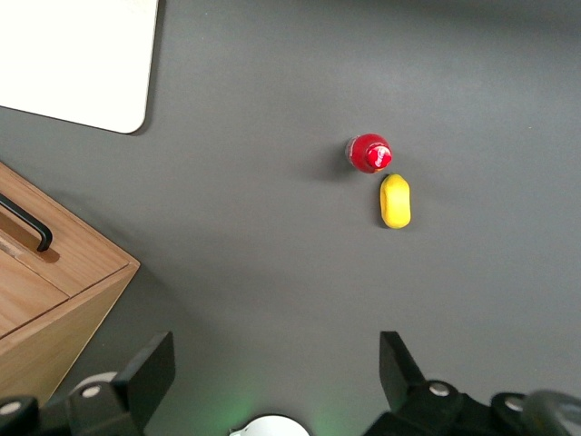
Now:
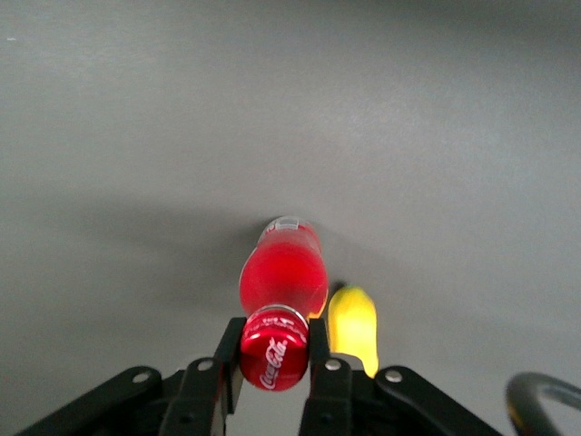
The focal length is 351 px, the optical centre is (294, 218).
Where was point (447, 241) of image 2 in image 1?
[450, 147]
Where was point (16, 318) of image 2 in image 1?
[198, 200]
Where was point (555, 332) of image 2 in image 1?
[517, 204]
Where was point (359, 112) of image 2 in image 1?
[398, 72]
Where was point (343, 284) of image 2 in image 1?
[389, 174]
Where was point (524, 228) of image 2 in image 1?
[497, 139]
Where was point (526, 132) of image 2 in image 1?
[497, 80]
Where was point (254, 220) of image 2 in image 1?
[337, 137]
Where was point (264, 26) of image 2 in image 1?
[344, 25]
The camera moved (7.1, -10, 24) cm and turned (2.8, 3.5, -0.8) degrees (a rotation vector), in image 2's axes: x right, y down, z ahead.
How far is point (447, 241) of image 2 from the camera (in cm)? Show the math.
Same point in image 1: (450, 147)
Lens distortion: small
Without the rotation = (450, 147) rotated by (-2.8, -3.5, 0.8) degrees = (425, 168)
Shift in y = 168 - 241 = -73 px
Pixels from centre = 168 - 218 = -50 px
Depth = (focal length * move down - pixels from centre * move ahead) / shift = (351 * (-10) - (-50) * 24) / (-73) = (-3510 - (-1200)) / (-73) = -2310 / (-73) = 31.6 cm
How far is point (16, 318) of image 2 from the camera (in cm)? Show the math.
Same point in image 1: (198, 200)
Lens distortion: small
Without the rotation = (198, 200) rotated by (-2.8, -3.5, 0.8) degrees = (175, 215)
Shift in x = 175 - 16 = 159 px
Pixels from centre = 175 - 294 = -119 px
Depth = (focal length * move right - pixels from centre * move ahead) / shift = (351 * 7.1 - (-119) * 24) / 159 = (2492.1 - (-2856)) / 159 = 5348.1 / 159 = 33.6 cm
